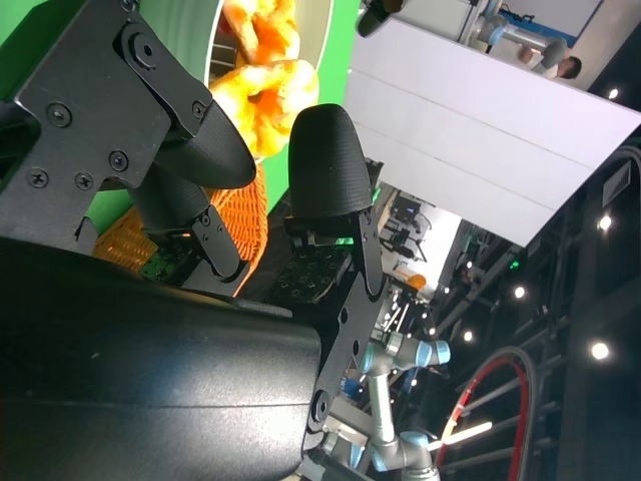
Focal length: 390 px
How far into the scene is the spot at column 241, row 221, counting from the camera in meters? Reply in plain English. Depth: 0.52 metres.
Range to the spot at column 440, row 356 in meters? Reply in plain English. The spot at column 440, row 356 sits about 1.27 metres away.
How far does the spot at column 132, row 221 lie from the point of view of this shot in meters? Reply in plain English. 0.38 metres, roughly.
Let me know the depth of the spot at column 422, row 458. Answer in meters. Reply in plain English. That's 1.48 metres.
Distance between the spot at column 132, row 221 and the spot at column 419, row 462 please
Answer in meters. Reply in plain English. That's roughly 1.51 metres.
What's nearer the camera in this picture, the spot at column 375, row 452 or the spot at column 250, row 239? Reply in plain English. the spot at column 250, row 239
